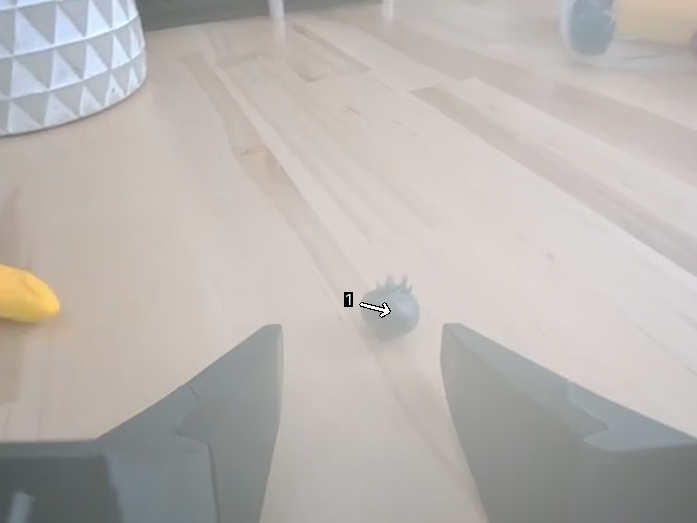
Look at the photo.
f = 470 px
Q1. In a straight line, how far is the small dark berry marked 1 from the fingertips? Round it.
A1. approx. 1 cm

